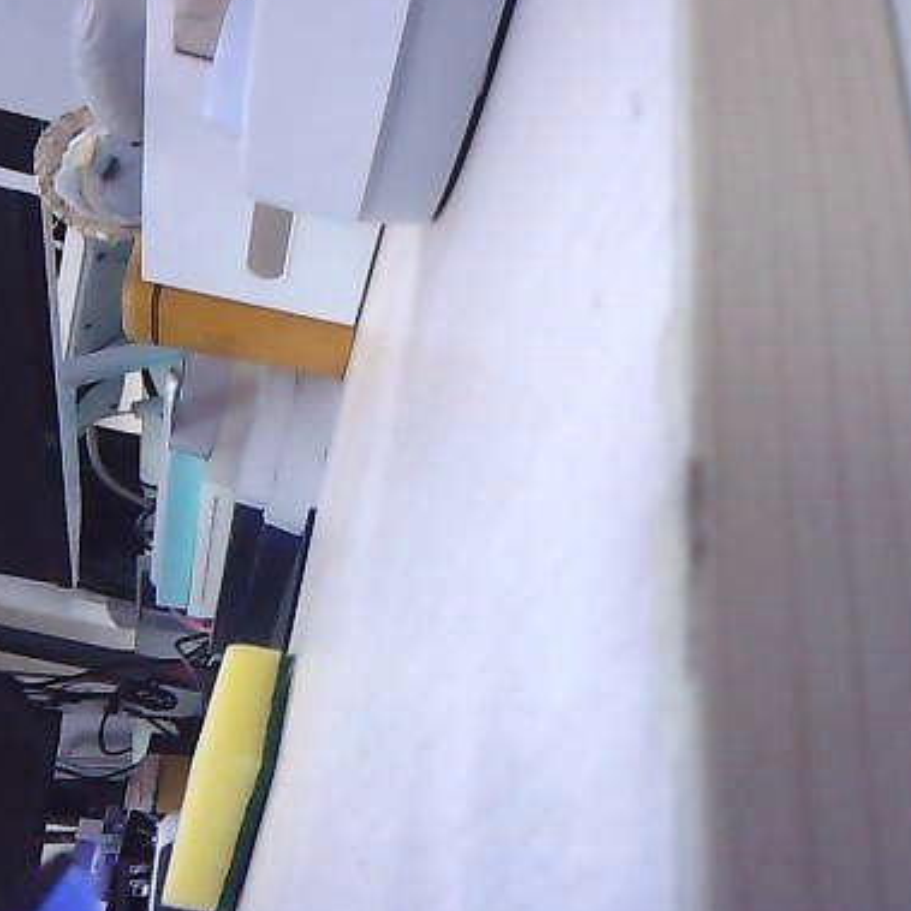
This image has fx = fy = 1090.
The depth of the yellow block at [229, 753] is 46 cm.
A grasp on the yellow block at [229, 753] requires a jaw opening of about 3 cm.
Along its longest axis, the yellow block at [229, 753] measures 12 cm.
